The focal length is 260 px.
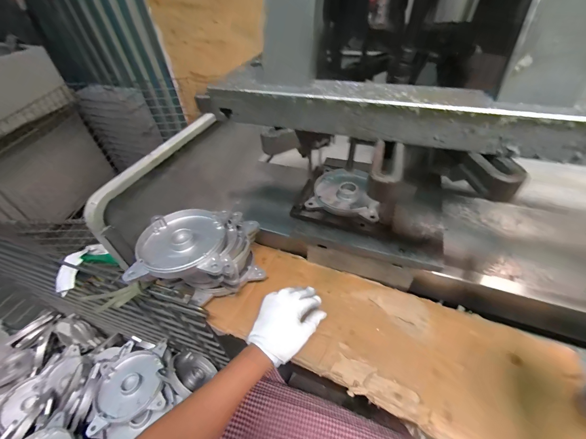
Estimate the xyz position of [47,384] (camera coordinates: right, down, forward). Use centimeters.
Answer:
(-71.1, 47.9, 76.6)

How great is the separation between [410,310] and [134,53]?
233.5cm

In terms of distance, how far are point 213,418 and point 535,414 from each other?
0.443 m

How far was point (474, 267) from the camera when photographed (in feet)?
1.612

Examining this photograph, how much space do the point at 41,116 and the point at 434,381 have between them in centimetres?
193.5

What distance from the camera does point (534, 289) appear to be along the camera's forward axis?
0.448 meters

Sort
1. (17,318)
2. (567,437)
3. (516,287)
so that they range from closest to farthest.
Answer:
1. (567,437)
2. (516,287)
3. (17,318)

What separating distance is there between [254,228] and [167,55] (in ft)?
4.872

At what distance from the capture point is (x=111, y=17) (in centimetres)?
172.4

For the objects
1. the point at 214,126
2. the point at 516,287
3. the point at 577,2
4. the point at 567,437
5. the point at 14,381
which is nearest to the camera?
the point at 577,2

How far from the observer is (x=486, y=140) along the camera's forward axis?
24.3 cm

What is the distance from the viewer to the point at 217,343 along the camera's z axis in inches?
22.69

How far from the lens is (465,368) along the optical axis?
0.412m

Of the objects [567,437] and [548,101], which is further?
[567,437]

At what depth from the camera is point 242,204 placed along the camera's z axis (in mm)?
657

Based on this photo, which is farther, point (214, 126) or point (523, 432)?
point (214, 126)

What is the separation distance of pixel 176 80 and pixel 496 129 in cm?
176.5

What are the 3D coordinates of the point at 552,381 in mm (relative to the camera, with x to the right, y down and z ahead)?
(390, 244, 397)

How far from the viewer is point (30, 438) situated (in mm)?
518

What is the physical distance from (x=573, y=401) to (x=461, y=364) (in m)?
0.143

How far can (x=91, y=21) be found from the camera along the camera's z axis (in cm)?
180.4

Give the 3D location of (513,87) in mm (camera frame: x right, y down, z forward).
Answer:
(191, -114, 229)

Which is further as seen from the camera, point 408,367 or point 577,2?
point 408,367
